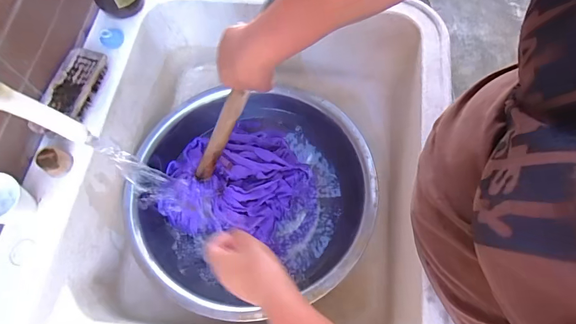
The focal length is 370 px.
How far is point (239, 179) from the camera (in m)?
0.612
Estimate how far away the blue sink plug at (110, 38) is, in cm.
60.6
